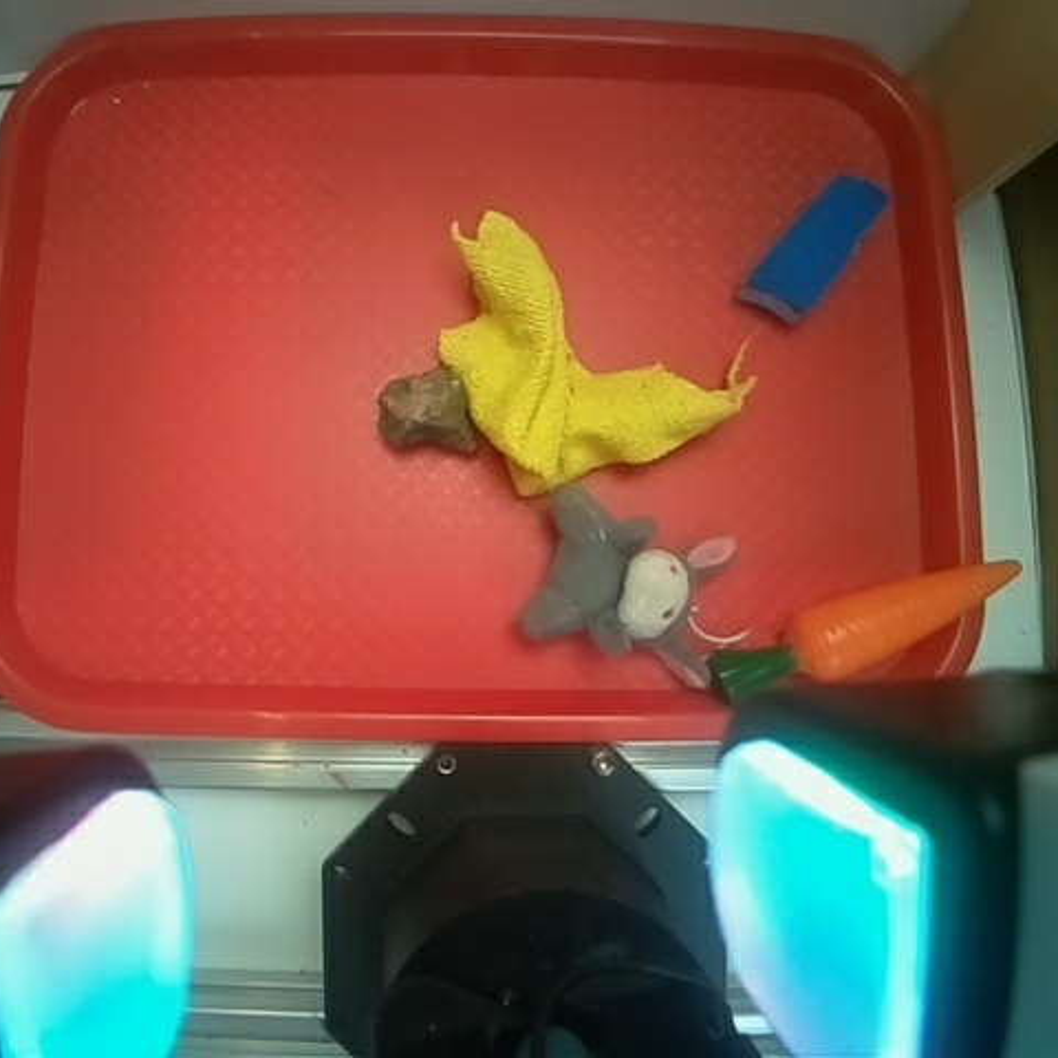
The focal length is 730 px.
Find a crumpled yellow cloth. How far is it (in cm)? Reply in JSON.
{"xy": [560, 375], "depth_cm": 27.4}
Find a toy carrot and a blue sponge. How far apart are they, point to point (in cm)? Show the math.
Toy carrot: pixel (880, 624), depth: about 27.4 cm
Blue sponge: pixel (814, 245), depth: about 29.2 cm
Gap across the image: about 15.5 cm
Depth gap = 29.2 - 27.4 = 1.8 cm
Total distance = sqrt(gap across the image^2 + depth gap^2) = sqrt(15.5^2 + 1.8^2) = 15.6 cm
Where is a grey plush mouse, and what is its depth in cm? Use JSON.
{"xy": [627, 585], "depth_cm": 26.4}
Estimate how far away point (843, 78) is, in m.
0.304
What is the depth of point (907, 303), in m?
0.305
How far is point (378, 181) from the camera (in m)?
0.315
